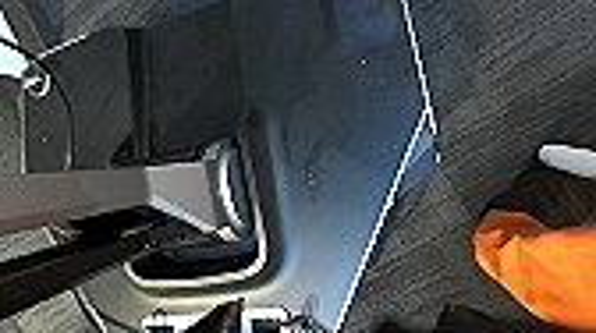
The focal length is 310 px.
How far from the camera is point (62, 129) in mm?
531

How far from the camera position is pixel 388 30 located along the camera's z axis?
0.394 meters

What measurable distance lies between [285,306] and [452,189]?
43.6 centimetres

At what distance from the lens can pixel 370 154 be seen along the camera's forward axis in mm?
386

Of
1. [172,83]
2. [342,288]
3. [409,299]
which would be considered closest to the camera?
[342,288]

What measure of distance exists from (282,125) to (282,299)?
227mm

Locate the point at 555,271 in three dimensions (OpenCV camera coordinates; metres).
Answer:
(0.308, 0.118, 0.357)

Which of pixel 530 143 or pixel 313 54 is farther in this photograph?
pixel 530 143

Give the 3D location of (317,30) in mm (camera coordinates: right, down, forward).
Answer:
(38, -187, 415)

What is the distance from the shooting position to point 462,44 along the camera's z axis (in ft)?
2.062

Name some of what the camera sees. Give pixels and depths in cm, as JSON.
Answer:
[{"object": "garment", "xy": [533, 274], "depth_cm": 38.6}]

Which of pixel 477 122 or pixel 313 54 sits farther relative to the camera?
pixel 477 122

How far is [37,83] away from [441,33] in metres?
0.777

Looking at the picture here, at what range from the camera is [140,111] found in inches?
19.66

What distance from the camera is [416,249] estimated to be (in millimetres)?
652

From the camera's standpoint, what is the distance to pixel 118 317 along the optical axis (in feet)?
1.552

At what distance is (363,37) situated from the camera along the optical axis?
39.9cm

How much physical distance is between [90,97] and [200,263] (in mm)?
339
